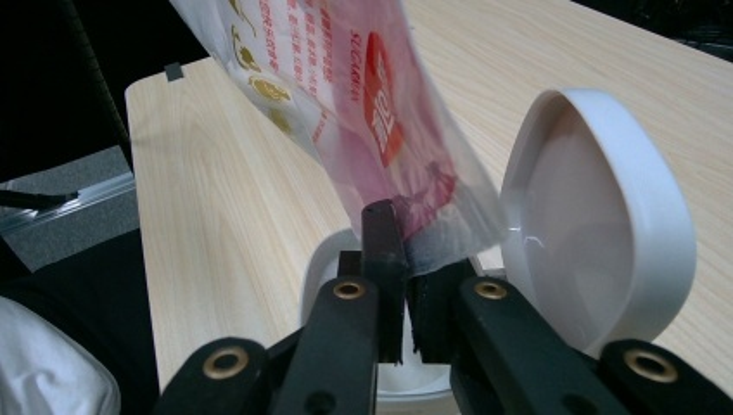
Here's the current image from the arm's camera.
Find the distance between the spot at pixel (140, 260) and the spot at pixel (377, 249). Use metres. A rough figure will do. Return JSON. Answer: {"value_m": 0.40}
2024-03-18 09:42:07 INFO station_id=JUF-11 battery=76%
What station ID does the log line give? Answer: The station ID in the log line is JUF-11.
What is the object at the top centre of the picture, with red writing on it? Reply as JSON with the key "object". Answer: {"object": "plastic bag"}
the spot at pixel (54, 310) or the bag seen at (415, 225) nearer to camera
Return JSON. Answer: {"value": "bag seen at (415, 225)"}
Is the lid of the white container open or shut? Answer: The lid of the white container is open.
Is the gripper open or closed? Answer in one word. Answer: Closed
